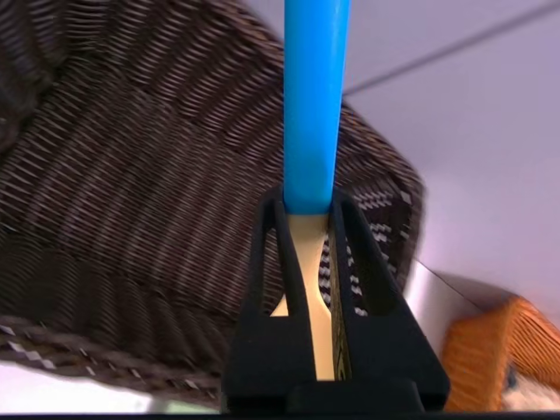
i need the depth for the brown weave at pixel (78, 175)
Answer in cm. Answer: 25.3 cm.
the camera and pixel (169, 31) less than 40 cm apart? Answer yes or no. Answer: Yes.
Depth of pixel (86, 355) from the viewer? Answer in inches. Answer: 6.5 in.
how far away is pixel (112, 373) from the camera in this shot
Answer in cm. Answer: 17.0 cm.
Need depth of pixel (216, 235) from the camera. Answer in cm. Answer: 30.8 cm.
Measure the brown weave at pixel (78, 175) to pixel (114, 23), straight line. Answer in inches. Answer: 4.0 in.
